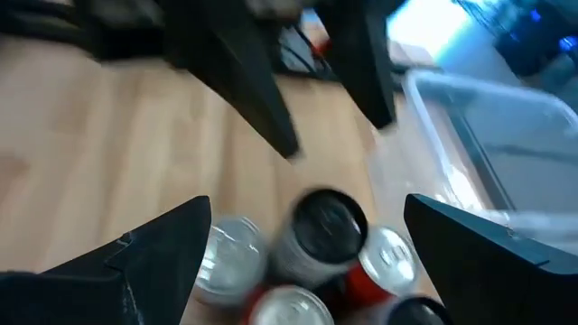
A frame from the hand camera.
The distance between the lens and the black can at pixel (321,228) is 7.7 inches.
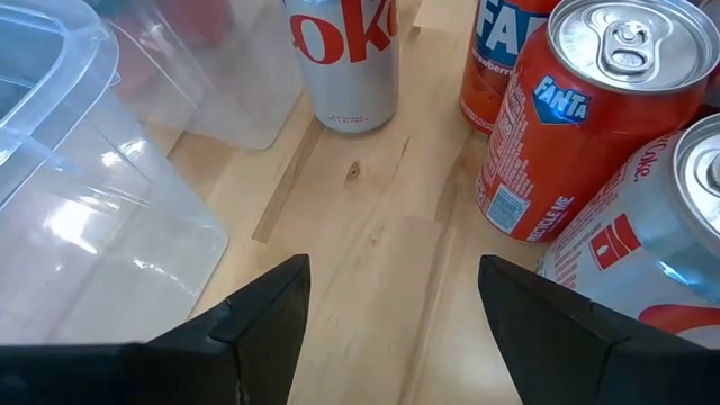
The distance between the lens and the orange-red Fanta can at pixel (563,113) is 5.1 inches.
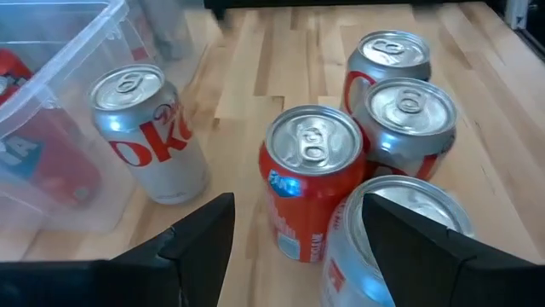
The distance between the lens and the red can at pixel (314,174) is 5.7 inches.
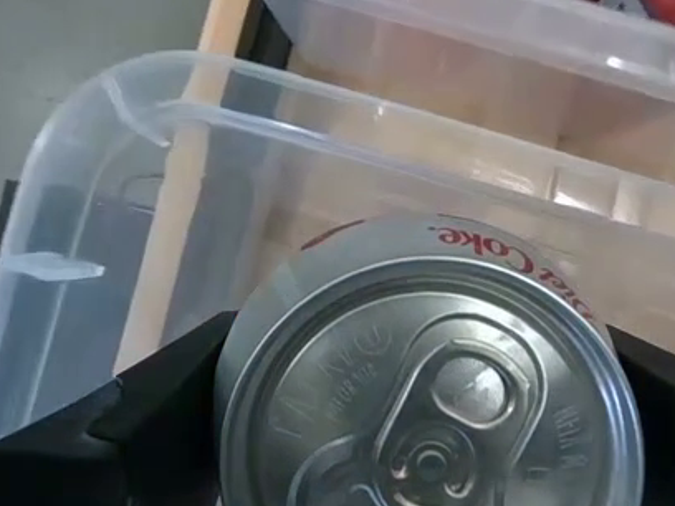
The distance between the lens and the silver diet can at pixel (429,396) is 2.4 inches.
